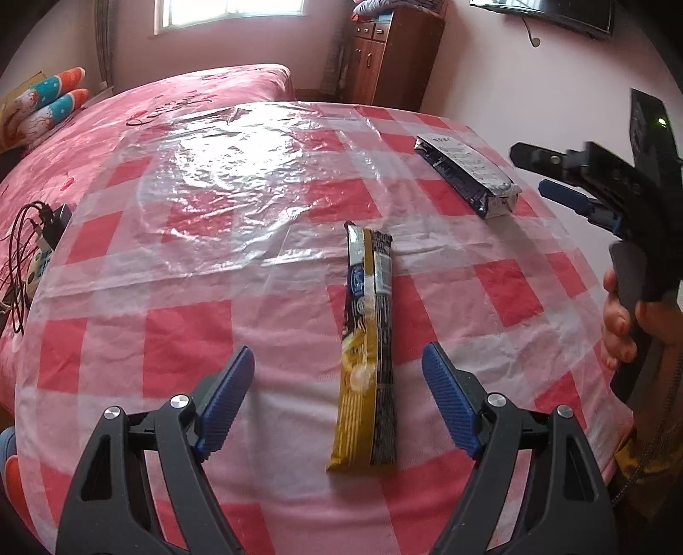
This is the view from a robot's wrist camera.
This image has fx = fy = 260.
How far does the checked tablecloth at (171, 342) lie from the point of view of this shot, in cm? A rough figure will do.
around 12 cm

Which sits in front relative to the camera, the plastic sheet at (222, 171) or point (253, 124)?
the plastic sheet at (222, 171)

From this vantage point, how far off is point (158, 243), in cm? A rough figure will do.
around 16 cm

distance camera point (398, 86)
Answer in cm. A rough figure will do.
around 119 cm

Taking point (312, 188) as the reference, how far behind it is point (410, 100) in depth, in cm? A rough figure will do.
around 106 cm

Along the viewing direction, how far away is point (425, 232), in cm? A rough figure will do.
around 20 cm

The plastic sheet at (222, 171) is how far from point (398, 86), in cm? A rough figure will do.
around 148 cm

